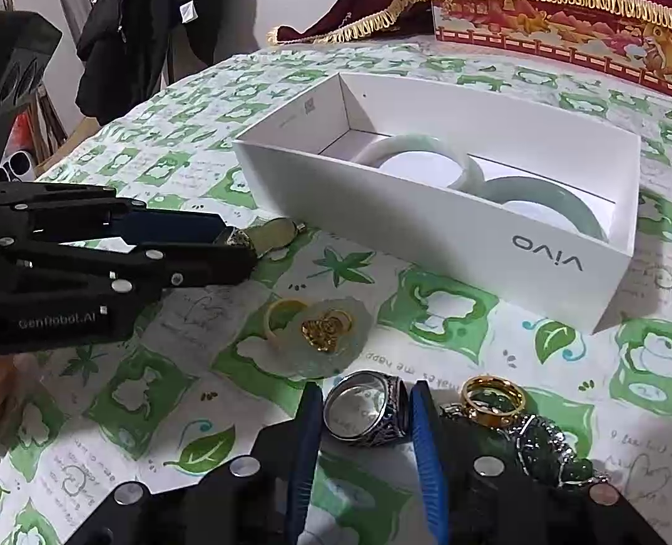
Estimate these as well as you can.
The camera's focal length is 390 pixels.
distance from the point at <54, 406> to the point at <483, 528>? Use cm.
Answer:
18.6 centimetres
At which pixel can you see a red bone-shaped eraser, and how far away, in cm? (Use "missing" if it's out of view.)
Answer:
missing
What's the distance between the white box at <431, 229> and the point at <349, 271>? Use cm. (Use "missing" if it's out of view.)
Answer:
4.2 centimetres
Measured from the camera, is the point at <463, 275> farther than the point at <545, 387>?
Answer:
Yes
